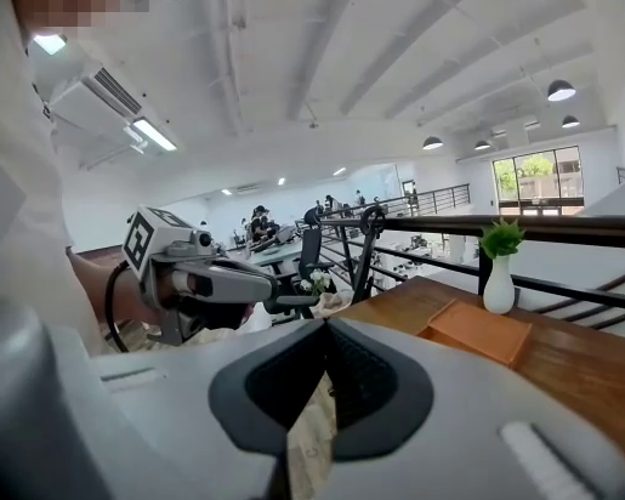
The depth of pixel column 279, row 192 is 202 inches.
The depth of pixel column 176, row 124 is 107 inches.
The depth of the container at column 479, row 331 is 14 inches.
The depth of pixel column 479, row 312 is 16 inches.
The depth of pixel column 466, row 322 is 16 inches.
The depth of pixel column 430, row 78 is 104 inches.
